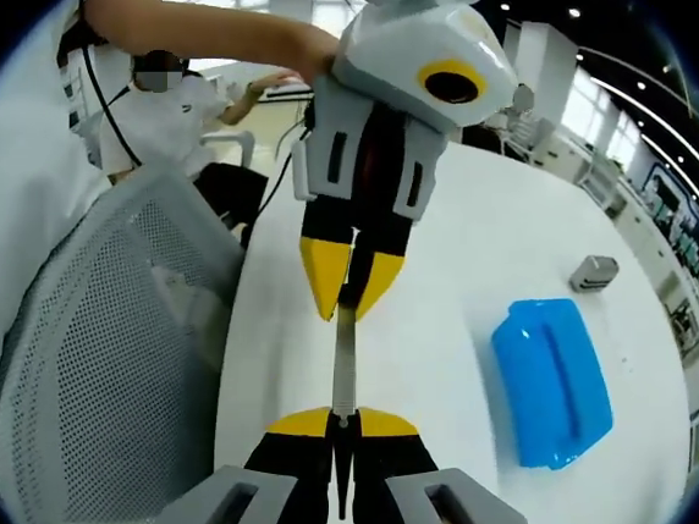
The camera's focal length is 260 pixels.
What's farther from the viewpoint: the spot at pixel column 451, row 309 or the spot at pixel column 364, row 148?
Looks like the spot at pixel column 451, row 309.
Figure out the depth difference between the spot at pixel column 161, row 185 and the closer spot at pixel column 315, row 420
The spot at pixel column 161, row 185 is farther by 11.2 centimetres.
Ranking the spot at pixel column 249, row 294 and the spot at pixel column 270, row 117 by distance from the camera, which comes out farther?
Looks like the spot at pixel column 270, row 117.
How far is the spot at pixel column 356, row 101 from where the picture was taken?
About 11.3 centimetres.
